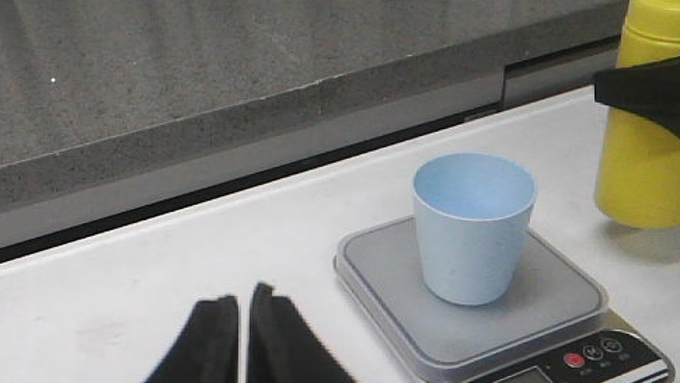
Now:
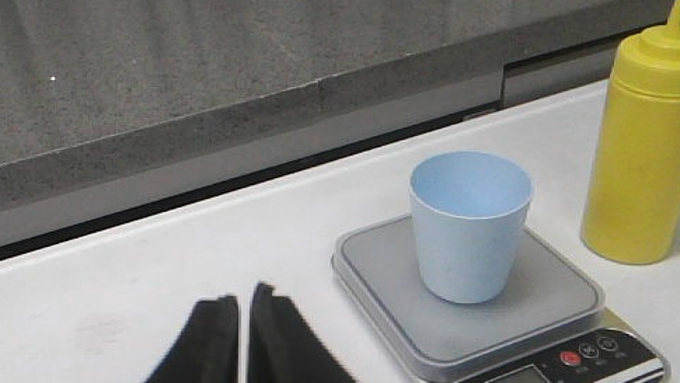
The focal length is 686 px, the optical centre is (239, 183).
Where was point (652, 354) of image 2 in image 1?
[656, 355]
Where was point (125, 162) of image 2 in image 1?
[126, 163]
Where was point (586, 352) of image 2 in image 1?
[590, 354]
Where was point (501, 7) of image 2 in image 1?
[502, 8]
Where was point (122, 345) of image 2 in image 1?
[124, 347]
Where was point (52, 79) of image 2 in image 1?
[52, 80]
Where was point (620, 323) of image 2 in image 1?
[624, 324]
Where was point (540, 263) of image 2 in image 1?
[543, 264]
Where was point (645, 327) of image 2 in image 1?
[649, 329]
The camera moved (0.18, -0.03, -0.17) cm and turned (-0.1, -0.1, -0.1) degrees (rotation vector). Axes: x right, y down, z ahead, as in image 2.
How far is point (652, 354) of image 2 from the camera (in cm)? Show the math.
Same point in image 1: (656, 355)
Lens distortion: small
Corrected for the turn = (656, 355) rotated by (0.1, 0.1, 0.1) degrees = (657, 355)
Parallax in x = 657 - 652 = 5 px, too small to triangulate
Depth ≈ 43.6 cm
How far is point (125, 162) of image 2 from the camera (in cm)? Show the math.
Same point in image 1: (126, 163)
Lens distortion: small
Corrected for the turn = (126, 163) rotated by (0.1, 0.1, 0.1) degrees = (127, 162)
Parallax in x = 127 - 125 = 2 px, too small to triangulate
Depth ≈ 61.9 cm
